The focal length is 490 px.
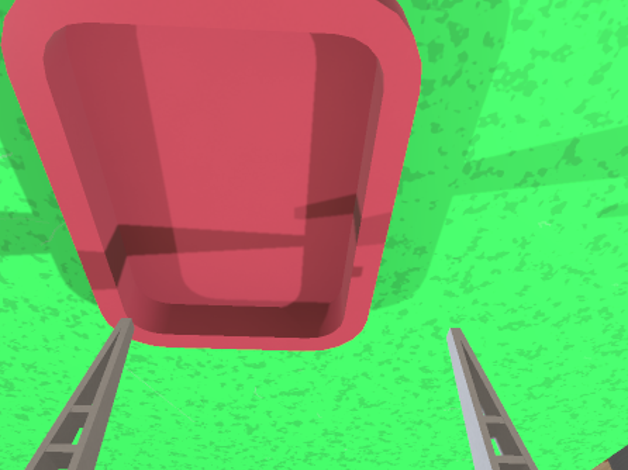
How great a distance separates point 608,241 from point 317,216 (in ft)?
0.320

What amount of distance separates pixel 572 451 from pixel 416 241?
199mm

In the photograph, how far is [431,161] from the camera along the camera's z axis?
14.2cm

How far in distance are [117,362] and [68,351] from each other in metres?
0.104

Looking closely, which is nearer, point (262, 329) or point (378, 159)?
point (378, 159)

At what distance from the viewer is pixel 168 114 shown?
0.127 metres

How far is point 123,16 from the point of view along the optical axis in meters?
0.097

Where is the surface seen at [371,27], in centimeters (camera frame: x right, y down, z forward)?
(1.1, -4.1, 10.0)

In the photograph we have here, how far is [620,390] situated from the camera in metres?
0.230

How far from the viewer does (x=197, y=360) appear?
0.208 m

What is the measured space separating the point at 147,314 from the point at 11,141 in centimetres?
6.9

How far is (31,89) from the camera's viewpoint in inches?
4.21

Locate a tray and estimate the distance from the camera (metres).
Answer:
(220, 140), 0.132 metres

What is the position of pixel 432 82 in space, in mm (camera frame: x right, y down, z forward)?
(30, -38, 126)

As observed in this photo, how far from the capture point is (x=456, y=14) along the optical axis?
11.5cm

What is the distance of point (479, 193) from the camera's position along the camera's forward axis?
150mm
